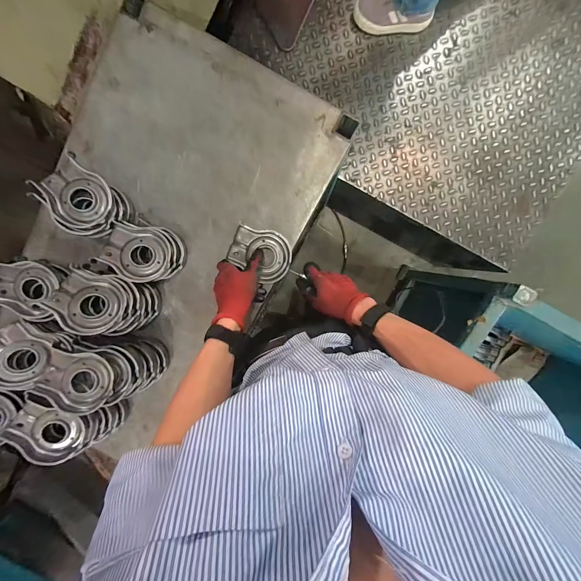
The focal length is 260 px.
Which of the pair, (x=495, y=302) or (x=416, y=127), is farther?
(x=416, y=127)

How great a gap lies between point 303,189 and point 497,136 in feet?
2.780

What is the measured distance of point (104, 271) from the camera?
0.551m

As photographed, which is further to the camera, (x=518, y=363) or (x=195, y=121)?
(x=518, y=363)

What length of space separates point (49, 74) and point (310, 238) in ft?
3.168

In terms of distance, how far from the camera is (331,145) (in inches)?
19.72

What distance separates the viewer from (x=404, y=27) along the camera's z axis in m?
0.845

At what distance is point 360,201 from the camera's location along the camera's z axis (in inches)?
48.44

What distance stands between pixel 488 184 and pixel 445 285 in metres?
0.396

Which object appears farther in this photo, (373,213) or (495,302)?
(373,213)

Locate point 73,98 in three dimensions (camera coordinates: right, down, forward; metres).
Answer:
(-0.457, -0.405, 0.552)

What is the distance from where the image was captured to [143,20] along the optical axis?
0.507 metres

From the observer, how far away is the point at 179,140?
1.670ft

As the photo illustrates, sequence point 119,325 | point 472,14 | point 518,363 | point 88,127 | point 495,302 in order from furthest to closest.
point 518,363 → point 472,14 → point 495,302 → point 88,127 → point 119,325

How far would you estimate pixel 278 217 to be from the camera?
1.719ft

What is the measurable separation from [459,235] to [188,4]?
1.077 metres

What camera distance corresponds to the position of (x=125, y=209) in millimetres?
519

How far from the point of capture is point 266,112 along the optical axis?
0.504 metres

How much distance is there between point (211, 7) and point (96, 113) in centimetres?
55.1

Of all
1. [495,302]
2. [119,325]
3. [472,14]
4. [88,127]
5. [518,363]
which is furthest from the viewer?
[518,363]

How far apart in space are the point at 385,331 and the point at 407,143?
2.632 ft

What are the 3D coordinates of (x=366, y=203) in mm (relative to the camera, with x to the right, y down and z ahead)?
(356, -409, 1235)

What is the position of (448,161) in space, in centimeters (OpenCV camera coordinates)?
(54.8, -45.0, 91.1)
